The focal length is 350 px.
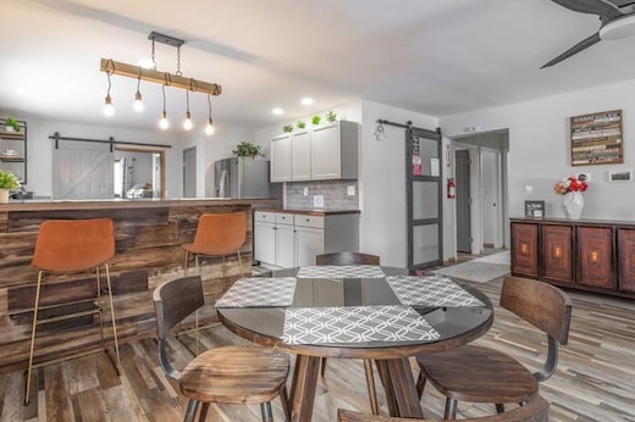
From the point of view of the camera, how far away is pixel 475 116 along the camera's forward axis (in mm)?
5308

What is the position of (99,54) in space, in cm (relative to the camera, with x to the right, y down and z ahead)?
(-199, -143, 311)

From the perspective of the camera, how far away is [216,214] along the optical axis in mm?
2996

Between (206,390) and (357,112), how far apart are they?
4158 millimetres

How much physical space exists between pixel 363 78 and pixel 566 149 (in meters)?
2.81

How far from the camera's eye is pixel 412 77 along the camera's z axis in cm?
378

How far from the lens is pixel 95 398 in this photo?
1995mm

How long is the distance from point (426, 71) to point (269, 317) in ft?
10.7

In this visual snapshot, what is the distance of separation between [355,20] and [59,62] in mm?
2888

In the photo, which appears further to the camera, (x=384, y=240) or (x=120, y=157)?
(x=120, y=157)

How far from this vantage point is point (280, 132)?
622 centimetres

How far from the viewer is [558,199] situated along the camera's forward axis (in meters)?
4.53

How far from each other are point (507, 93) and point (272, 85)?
294cm

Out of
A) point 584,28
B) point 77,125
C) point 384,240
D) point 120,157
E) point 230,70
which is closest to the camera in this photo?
point 584,28

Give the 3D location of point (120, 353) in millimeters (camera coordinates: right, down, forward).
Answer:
(-1481, 1066, 2594)

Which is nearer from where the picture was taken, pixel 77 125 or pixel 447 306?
pixel 447 306

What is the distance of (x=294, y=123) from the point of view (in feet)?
19.3

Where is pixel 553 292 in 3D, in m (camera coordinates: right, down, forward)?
(0.97, 0.33, 1.45)

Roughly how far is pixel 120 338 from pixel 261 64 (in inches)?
107

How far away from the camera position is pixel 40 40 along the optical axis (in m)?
2.83

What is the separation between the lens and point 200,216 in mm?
2895

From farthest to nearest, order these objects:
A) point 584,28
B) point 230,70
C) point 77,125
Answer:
point 77,125
point 230,70
point 584,28

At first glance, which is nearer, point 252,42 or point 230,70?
point 252,42
